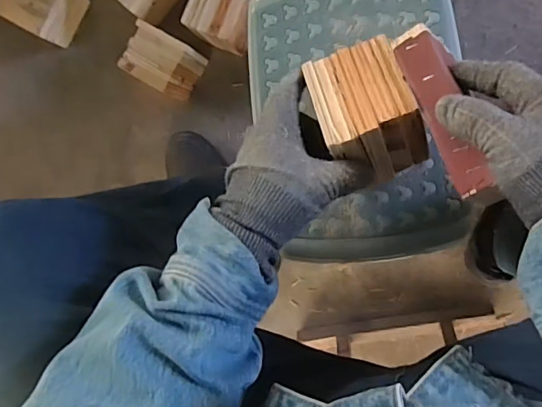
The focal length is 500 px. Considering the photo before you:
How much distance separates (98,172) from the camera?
92.5 centimetres

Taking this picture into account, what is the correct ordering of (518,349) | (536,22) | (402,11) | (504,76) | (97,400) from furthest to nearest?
(536,22)
(402,11)
(518,349)
(504,76)
(97,400)

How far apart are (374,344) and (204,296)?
51.8cm

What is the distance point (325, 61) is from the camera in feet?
1.438

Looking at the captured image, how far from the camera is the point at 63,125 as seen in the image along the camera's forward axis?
0.941 metres

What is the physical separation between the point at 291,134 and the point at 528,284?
0.682 ft

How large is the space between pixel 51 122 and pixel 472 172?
2.651 ft

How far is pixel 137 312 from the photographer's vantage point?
342 mm

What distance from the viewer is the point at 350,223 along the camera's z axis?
51.2 cm

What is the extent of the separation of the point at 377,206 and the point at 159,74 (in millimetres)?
447

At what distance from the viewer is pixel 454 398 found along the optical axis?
1.055 ft

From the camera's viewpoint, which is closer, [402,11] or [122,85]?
[402,11]

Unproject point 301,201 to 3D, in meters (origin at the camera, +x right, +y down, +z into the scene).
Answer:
(0.024, -0.001, 0.378)

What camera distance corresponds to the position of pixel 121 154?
918 mm

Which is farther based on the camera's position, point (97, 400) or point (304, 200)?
point (304, 200)

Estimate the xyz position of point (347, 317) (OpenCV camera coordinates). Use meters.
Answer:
(0.126, 0.185, 0.804)

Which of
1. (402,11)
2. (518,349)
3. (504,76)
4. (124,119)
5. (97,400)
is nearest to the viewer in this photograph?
(97,400)

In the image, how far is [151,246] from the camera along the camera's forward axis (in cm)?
48.6

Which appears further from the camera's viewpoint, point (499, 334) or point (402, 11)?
point (402, 11)

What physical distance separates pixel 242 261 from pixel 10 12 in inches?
29.64

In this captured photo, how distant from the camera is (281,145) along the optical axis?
38.7cm

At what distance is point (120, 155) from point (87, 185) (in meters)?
0.080

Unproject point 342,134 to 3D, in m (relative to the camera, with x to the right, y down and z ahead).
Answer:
(0.059, -0.055, 0.398)
